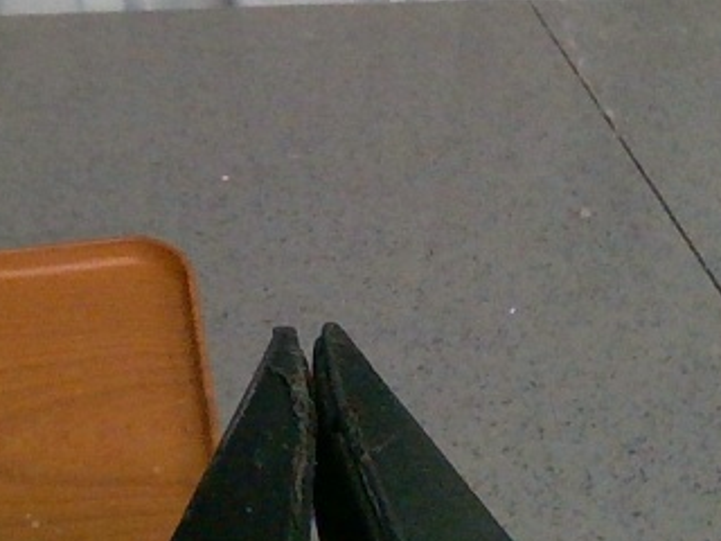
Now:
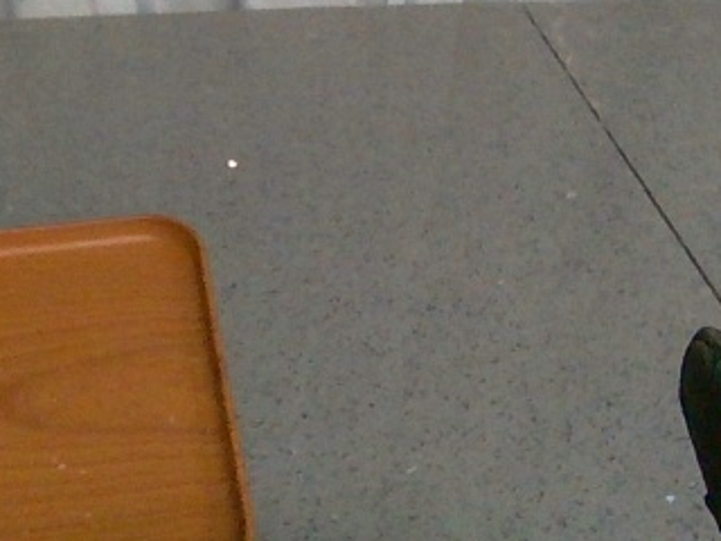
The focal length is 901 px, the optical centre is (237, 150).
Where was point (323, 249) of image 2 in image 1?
[321, 273]
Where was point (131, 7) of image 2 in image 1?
[119, 4]
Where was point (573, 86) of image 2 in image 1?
[585, 91]
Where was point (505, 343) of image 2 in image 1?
[518, 381]
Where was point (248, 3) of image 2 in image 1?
out of view
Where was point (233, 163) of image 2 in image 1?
[225, 176]
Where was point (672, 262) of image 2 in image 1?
[696, 288]
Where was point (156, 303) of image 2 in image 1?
[140, 334]
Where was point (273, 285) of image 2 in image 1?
[267, 314]
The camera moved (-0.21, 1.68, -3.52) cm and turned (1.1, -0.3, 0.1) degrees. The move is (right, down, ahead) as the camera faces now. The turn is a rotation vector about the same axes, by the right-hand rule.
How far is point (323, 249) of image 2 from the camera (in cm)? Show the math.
Match in image 1: (321, 273)
Lens distortion: small
Without the rotation = (321, 273) rotated by (-1.1, 0.3, -0.1) degrees = (326, 291)
Shift in y = 291 - 249 = 42 px
Pixels from centre = 291 - 150 = 141 px
Depth = (focal length * move down - pixels from centre * move ahead) / shift = (901 * 1.68 - 141 * (-3.52)) / 42 = (1513.68 - (-496.32)) / 42 = 2010 / 42 = 47.9 cm
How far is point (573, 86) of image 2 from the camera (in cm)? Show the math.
Match in image 1: (585, 91)
Lens distortion: small
Without the rotation = (585, 91) rotated by (-1.1, 0.3, -0.1) degrees = (590, 108)
Shift in y = 108 - 86 = 22 px
Pixels from centre = 108 - 150 = -42 px
Depth = (focal length * move down - pixels from centre * move ahead) / shift = (901 * 1.68 - (-42) * (-3.52)) / 22 = (1513.68 - 147.84) / 22 = 1365.84 / 22 = 62.1 cm
